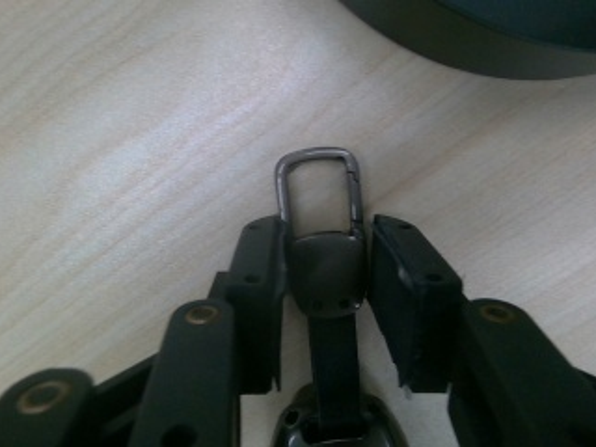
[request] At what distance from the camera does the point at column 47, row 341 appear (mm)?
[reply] around 114 mm
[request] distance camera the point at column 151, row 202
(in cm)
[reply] around 10.7 cm
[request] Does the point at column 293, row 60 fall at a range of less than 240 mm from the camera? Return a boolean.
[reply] true
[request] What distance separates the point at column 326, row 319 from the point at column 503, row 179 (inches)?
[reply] around 2.4 in
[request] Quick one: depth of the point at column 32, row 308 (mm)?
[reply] around 112 mm
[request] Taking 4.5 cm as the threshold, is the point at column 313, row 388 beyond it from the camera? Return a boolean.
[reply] true
